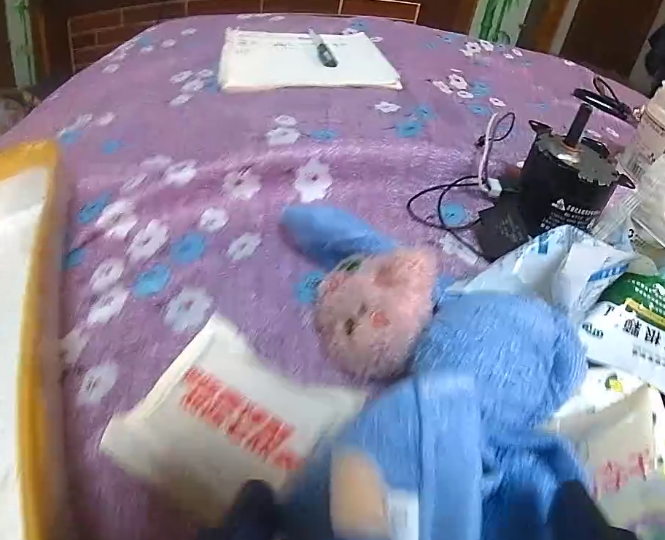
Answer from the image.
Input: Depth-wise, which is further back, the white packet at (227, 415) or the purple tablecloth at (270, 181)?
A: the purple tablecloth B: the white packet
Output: A
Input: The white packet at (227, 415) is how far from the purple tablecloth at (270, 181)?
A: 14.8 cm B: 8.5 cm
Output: A
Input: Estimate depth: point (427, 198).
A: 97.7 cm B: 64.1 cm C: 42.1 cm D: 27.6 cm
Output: D
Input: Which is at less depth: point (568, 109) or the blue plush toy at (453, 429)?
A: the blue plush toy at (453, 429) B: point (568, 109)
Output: A
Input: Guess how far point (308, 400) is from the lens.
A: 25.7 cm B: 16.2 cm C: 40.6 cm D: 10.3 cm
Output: B
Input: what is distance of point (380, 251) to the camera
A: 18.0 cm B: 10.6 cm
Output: A
